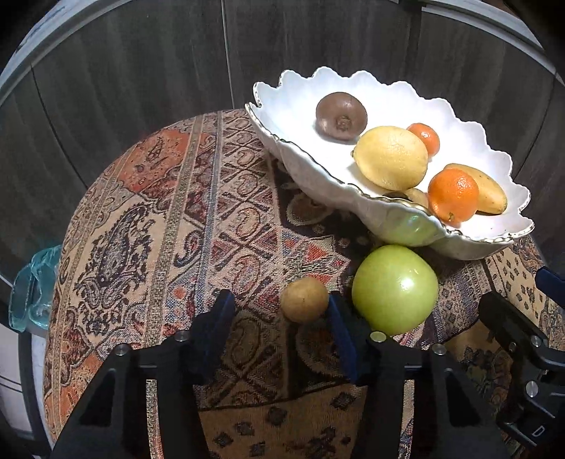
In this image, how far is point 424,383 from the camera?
0.170 ft

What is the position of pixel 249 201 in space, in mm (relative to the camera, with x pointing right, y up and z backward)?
(-24, 30, -168)

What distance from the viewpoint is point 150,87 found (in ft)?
0.895

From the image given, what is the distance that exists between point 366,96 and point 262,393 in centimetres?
33.1

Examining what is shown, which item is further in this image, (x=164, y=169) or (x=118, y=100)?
(x=118, y=100)

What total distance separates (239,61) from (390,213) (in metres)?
0.406

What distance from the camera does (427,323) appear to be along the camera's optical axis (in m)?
0.109

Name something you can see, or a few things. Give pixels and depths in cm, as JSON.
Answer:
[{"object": "small tan fruit", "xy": [304, 299], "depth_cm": 10.4}, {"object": "patterned worktop", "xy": [148, 219], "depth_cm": 15.8}, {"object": "green apple", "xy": [394, 290], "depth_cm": 8.7}]

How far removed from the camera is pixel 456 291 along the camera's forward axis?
0.120 m

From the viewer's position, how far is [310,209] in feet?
0.535

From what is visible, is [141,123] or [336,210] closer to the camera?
[336,210]

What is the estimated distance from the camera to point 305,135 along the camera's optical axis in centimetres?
20.5

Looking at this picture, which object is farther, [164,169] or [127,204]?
[164,169]

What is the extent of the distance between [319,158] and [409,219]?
12.8cm

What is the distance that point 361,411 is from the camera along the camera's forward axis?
8.4 centimetres

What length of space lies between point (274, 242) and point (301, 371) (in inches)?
3.26

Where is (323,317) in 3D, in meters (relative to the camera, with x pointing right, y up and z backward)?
(0.025, -0.044, -0.116)

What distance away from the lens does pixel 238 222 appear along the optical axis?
156mm
